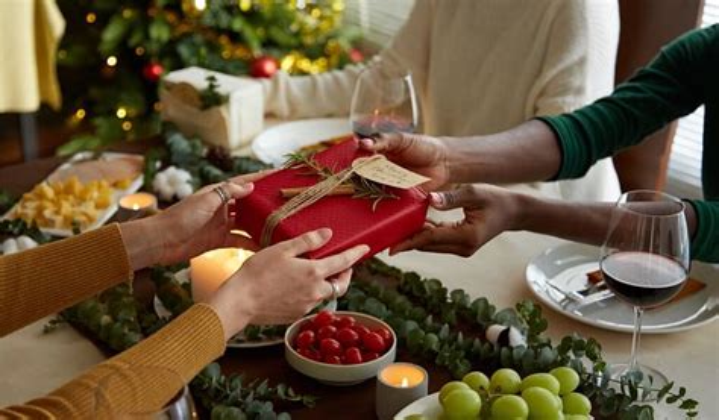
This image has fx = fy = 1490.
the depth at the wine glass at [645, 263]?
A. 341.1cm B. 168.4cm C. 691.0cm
B
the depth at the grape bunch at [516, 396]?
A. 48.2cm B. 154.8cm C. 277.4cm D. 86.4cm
B
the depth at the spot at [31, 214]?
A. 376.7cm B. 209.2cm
B
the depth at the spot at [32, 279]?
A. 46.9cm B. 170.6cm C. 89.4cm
B
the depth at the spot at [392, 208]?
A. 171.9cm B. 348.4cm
A
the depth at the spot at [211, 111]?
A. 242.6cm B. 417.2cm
A
